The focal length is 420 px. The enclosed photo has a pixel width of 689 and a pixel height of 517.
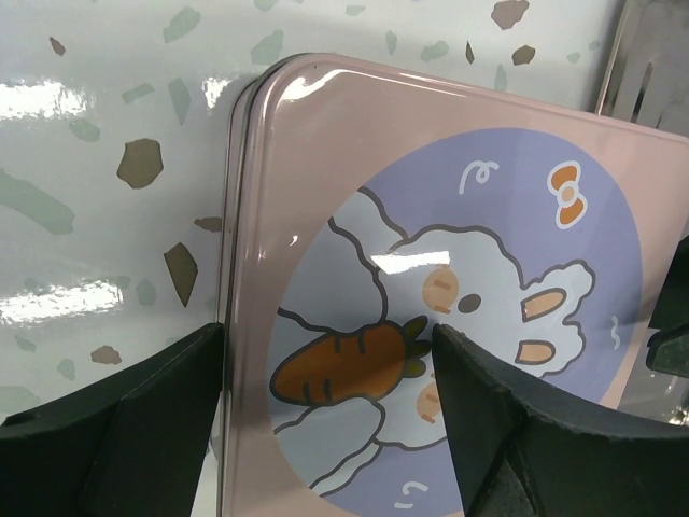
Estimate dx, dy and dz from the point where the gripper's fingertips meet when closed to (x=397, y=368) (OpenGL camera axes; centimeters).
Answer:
(2.5, -1.4, -0.2)

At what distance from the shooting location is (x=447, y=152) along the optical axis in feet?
0.428

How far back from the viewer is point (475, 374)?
0.328 feet

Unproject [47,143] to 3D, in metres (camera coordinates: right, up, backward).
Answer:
(-0.102, 0.040, -0.140)

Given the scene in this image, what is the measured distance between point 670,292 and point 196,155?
8.98 inches

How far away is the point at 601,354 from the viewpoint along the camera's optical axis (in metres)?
0.188

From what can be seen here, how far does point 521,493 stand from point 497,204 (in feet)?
0.313

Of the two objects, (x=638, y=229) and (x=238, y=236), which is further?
(x=638, y=229)

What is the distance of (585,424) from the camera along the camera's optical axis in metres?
0.065

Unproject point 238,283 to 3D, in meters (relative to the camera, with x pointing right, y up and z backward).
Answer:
(-0.033, -0.006, -0.122)

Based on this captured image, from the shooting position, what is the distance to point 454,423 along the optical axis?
119 millimetres

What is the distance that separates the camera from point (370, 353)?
144 mm

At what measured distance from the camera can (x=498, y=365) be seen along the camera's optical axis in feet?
0.337

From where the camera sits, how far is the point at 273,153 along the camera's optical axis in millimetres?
112

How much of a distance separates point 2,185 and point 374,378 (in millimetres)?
141

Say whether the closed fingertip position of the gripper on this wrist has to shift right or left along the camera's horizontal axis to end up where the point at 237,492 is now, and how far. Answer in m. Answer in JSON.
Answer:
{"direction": "left", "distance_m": 0.030}

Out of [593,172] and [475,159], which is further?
[593,172]

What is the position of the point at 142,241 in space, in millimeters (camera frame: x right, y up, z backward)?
(-81, 8, -161)

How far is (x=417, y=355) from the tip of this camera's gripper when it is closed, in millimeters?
33

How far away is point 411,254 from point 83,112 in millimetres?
121

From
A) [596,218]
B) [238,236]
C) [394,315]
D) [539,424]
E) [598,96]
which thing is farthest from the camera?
[598,96]

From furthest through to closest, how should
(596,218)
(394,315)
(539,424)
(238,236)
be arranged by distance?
(596,218), (394,315), (238,236), (539,424)

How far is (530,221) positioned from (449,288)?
0.039 m

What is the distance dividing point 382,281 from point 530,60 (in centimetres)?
14.4

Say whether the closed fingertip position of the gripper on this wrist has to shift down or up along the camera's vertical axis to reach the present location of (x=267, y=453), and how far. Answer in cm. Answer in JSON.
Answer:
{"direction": "down", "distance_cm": 4.0}

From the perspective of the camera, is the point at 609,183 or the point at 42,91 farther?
the point at 609,183

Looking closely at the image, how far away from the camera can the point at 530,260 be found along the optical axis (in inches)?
6.21
